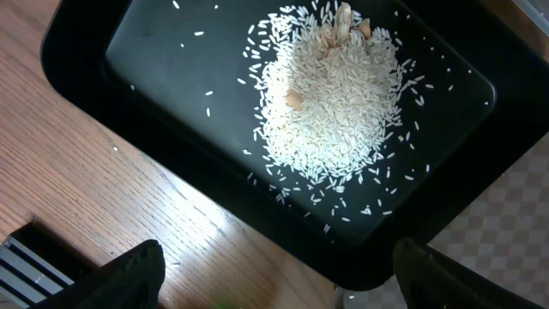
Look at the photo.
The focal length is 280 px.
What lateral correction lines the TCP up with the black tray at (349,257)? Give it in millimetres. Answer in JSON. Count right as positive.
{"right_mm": 61}
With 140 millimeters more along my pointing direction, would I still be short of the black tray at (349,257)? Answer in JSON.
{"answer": false}
